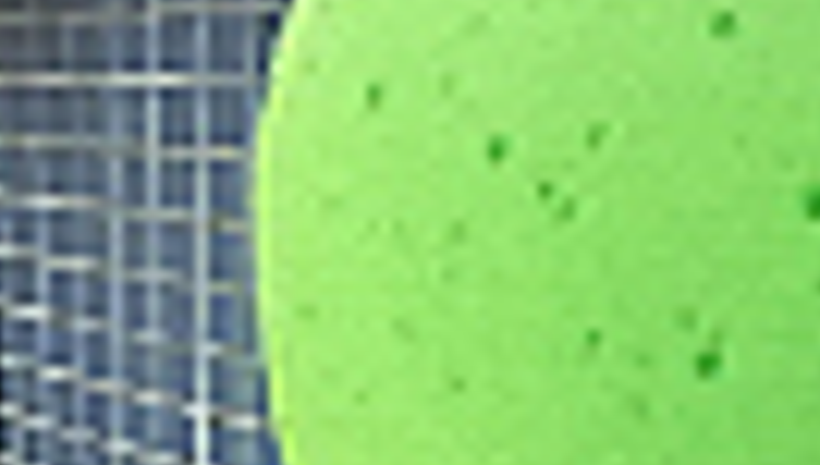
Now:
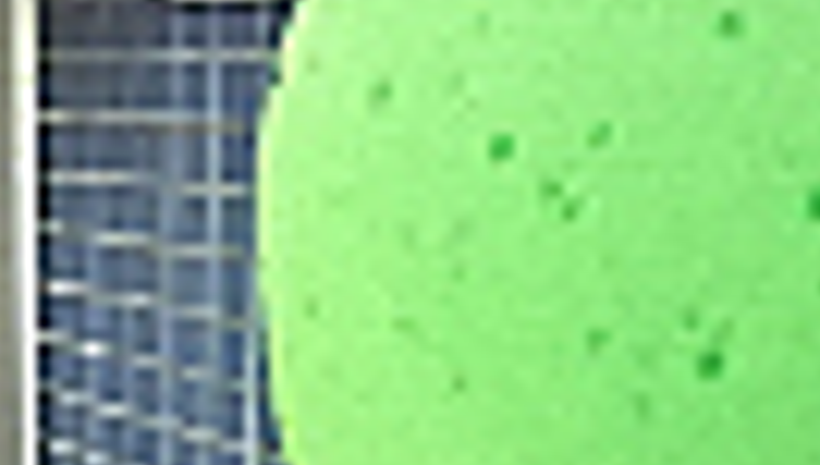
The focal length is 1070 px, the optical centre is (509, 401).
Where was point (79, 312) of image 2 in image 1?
[24, 275]
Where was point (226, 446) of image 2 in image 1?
[181, 409]
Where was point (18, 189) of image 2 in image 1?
out of view
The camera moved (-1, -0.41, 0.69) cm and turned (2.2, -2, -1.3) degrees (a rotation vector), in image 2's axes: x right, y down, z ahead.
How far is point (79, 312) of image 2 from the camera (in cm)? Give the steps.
In image 1: (24, 275)
Lens distortion: small
With the camera's turn undone = (24, 275) rotated by (-2.2, 2, 1.3) degrees = (73, 308)
Shift in x = 73 - 79 = -6 px, too small to triangulate
Depth by eye ≈ 104.4 cm
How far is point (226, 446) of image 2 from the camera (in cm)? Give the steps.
In image 1: (181, 409)
Lens distortion: small
With the camera's turn undone = (181, 409) rotated by (-2.2, 2, 1.3) degrees = (221, 443)
Shift in x = 221 - 226 = -5 px, too small to triangulate
Depth by eye ≈ 93.2 cm
